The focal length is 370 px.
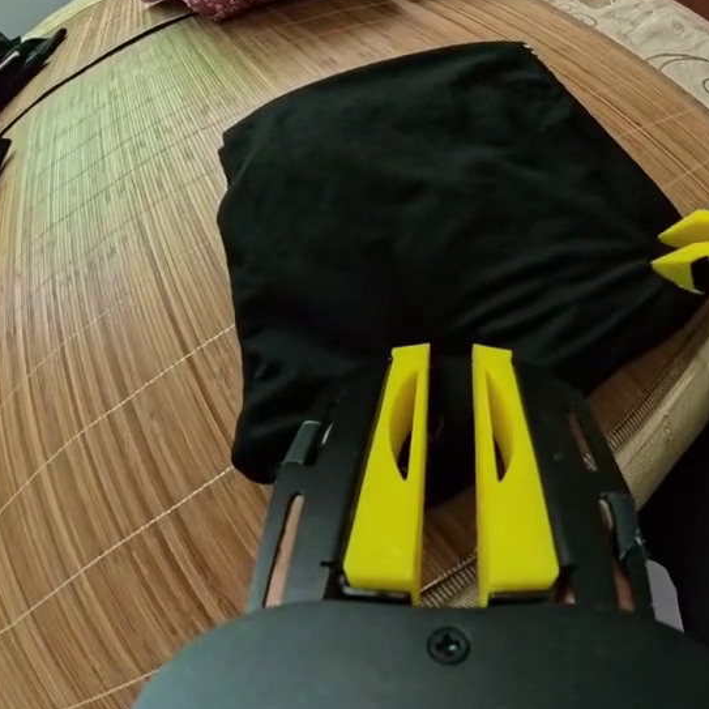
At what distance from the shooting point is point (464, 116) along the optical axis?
0.239 m

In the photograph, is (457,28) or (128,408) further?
(457,28)

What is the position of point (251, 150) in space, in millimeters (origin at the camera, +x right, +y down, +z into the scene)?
(-82, -147, 250)

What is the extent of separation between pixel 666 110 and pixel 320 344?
1.758ft

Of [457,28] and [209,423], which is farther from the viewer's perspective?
[457,28]

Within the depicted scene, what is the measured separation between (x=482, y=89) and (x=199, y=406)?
313 millimetres

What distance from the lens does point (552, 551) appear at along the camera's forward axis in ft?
0.191

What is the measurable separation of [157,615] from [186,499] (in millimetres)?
78

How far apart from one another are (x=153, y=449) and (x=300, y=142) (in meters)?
0.224

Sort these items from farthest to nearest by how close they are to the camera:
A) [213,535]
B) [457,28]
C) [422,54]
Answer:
[457,28] > [422,54] > [213,535]

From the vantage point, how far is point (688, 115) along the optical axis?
301mm

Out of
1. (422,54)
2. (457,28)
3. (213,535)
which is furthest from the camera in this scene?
(457,28)

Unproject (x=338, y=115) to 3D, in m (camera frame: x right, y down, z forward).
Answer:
(-0.020, -0.175, 0.245)

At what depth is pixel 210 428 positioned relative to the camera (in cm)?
22.0

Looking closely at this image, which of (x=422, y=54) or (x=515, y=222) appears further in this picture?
(x=422, y=54)

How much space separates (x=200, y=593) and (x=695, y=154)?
627 mm

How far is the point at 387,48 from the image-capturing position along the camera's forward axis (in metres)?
0.362

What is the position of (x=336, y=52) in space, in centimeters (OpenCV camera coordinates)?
(-4.4, -35.9, 36.4)

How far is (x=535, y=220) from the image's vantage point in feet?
0.712

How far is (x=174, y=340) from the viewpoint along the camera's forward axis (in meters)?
0.244

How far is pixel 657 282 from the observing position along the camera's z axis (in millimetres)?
194

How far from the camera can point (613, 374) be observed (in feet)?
0.642

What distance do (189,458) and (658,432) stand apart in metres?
0.304
